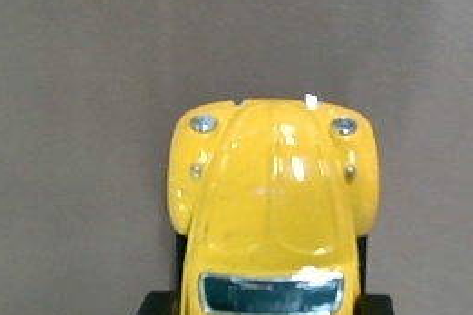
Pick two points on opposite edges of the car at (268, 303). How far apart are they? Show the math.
True size: about 3.5 cm
Opposite edges: (180, 303), (356, 303)
Size in pixels = 356 - 180 = 176 px
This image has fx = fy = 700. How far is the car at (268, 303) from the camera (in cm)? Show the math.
Distance from the camera = focal length * true size / size in pixels = 700 * 3.5 / 176 = 13.9 cm
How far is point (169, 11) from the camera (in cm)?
19.5
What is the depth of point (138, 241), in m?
0.197
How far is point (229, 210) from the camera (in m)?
0.141
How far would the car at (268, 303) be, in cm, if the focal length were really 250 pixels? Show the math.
Distance from the camera = focal length * true size / size in pixels = 250 * 3.5 / 176 = 5.0 cm
